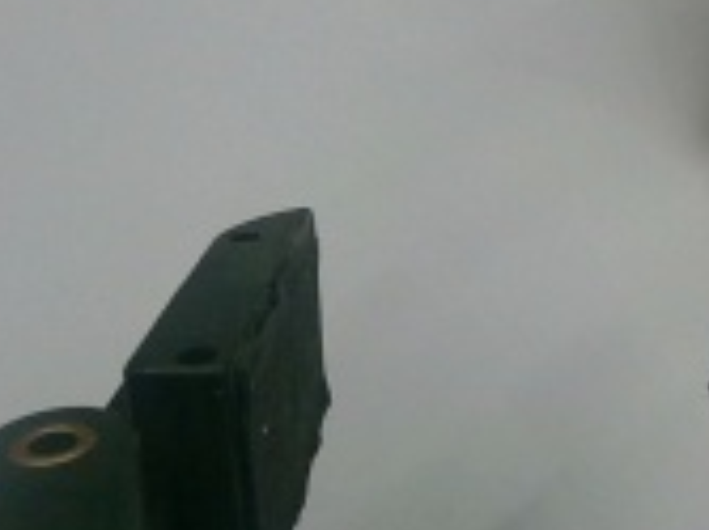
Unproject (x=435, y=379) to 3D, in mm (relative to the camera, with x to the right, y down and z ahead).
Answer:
(14, 20, 158)

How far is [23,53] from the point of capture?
0.703 ft

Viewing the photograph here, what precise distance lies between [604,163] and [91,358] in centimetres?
11.0

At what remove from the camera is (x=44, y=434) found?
0.079 m

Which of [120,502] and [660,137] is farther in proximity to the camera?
[660,137]

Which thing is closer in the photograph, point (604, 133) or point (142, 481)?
point (142, 481)

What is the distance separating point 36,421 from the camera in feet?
0.263

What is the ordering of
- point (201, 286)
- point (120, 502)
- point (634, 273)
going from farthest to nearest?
point (634, 273) → point (201, 286) → point (120, 502)

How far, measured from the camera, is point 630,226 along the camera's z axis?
0.182 meters

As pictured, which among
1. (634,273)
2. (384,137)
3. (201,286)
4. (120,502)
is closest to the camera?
(120,502)

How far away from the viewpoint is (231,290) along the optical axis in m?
0.092

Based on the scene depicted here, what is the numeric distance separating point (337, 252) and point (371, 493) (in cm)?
5.1

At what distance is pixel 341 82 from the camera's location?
21.0 cm

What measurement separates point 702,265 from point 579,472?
5.5cm

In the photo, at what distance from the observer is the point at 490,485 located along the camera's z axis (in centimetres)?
14.5

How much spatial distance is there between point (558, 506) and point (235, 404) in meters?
0.081

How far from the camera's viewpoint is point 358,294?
17.0cm

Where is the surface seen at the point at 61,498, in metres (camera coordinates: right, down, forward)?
(-0.021, 0.017, 0.070)

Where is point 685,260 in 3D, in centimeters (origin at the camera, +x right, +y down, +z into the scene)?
(6.6, -0.1, 17.7)

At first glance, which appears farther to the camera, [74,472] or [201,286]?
[201,286]

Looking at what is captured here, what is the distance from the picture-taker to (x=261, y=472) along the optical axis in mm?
83

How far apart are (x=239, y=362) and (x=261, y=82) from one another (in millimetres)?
138

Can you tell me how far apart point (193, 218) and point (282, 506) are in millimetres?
100
